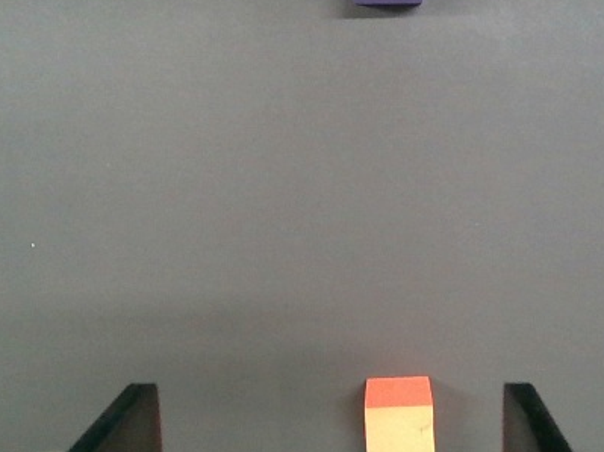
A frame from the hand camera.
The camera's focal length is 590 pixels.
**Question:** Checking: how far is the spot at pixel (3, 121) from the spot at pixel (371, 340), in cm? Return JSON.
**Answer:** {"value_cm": 41.3}

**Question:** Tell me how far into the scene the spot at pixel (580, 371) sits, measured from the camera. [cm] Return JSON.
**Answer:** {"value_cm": 54.8}

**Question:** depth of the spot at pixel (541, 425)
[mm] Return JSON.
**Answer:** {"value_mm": 124}

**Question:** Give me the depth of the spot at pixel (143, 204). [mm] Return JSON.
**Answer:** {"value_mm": 580}

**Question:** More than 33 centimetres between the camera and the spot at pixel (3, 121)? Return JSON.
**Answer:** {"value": true}

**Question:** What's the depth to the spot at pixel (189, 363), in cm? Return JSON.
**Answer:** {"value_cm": 60.1}

